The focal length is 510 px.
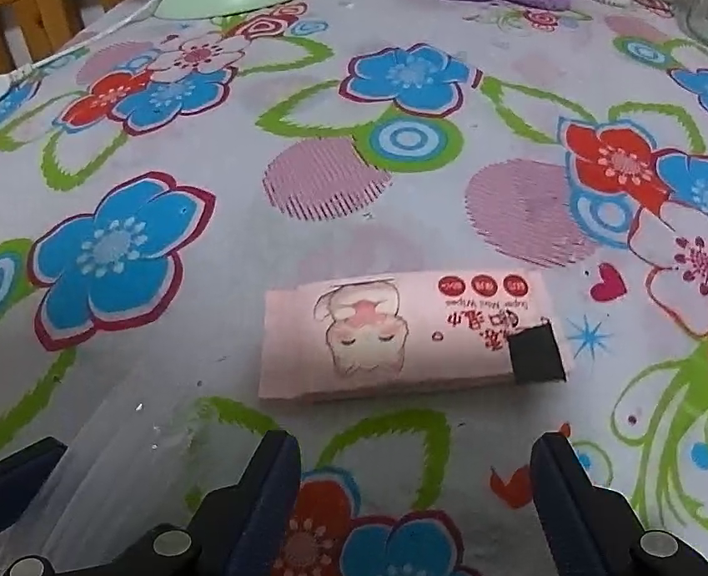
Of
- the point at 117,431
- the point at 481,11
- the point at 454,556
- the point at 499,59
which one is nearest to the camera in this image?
the point at 454,556

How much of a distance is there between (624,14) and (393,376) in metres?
0.403

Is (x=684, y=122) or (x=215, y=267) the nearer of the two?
(x=215, y=267)

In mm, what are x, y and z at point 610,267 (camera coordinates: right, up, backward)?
(94, 8, -173)

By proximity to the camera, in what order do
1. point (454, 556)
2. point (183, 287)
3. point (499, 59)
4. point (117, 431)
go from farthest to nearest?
point (499, 59) > point (183, 287) > point (117, 431) > point (454, 556)

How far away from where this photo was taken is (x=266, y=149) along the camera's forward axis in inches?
8.98

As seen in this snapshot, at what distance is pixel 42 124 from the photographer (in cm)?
27.4

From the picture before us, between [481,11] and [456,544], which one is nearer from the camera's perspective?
[456,544]

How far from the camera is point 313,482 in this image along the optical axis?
13.2cm

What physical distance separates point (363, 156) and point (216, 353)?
0.357 feet

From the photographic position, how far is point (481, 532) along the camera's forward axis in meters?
0.119

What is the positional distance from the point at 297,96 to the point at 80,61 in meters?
0.214

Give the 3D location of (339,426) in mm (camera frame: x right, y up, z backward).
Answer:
(-4, -39, -142)

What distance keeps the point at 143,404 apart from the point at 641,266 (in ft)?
0.597

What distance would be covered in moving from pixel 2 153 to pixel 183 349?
21.9cm

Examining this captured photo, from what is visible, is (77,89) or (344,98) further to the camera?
(77,89)

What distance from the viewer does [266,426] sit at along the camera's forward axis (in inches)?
5.64

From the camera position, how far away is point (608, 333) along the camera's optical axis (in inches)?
6.08

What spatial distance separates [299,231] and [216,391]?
0.228 ft

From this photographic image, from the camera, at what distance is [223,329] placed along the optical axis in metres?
0.166

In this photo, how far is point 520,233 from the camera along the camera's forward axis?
185mm

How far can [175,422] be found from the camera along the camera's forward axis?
14.5cm

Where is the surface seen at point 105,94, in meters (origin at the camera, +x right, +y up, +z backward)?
(-0.163, 0.125, -0.289)
